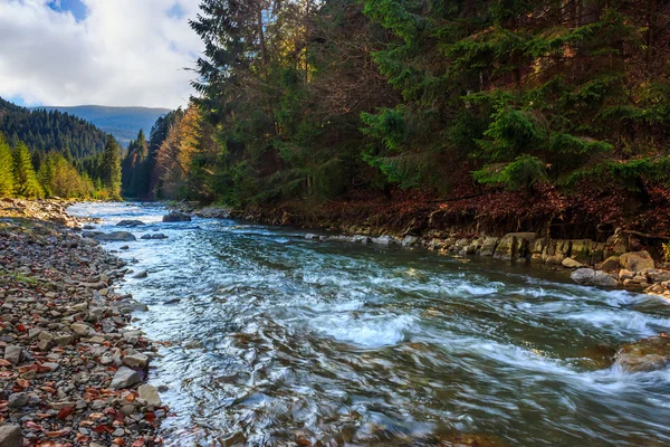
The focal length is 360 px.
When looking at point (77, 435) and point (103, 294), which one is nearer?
point (77, 435)

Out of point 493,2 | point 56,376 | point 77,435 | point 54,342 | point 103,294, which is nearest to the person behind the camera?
point 77,435

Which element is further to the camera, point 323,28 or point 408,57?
point 323,28

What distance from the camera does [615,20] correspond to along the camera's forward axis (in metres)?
8.21

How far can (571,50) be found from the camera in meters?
9.91

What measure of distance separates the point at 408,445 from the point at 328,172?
1509 centimetres

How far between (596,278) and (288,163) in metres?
17.0

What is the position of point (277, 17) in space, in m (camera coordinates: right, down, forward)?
(-3.34, -11.97, 20.73)

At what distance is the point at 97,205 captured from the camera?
163ft

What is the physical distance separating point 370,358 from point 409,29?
10267mm

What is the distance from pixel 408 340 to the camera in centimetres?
477

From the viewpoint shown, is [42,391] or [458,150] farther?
[458,150]

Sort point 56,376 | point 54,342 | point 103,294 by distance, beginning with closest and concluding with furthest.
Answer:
point 56,376
point 54,342
point 103,294

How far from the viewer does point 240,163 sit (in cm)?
2180

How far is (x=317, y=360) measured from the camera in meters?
4.12

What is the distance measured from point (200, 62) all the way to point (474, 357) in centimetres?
2762

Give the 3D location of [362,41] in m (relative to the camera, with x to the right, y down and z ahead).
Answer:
(1.14, -7.55, 14.84)

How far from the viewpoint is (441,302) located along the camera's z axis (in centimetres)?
647

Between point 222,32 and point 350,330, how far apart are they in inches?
1020

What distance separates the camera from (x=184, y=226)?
2030cm

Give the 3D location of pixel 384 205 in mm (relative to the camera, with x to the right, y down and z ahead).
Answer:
(2352, -872, 16891)

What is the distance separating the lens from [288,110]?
722 inches

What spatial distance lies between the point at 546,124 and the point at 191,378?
8.78 meters
